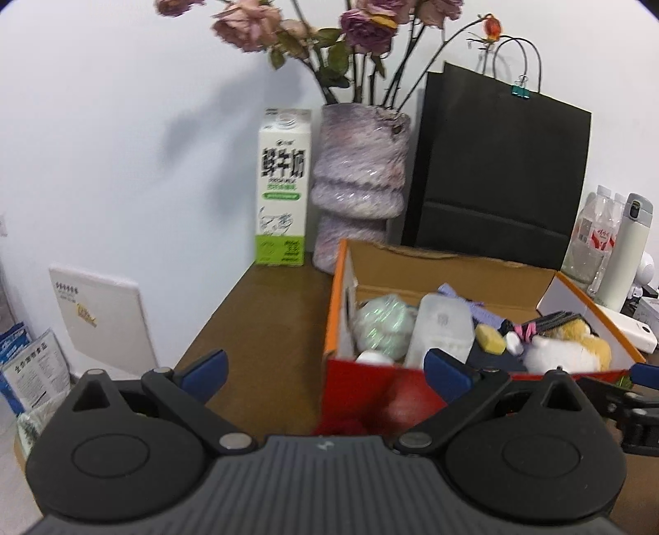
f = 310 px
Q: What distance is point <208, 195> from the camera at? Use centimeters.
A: 54.3 centimeters.
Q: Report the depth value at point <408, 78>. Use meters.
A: Maybe 0.413 meters.
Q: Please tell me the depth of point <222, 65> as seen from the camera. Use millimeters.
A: The camera is 436 millimeters from point <222, 65>.
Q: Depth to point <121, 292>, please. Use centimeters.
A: That's 66.8 centimeters.
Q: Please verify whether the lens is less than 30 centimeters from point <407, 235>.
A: No
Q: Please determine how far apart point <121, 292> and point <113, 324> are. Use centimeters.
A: It's about 13.9 centimeters.
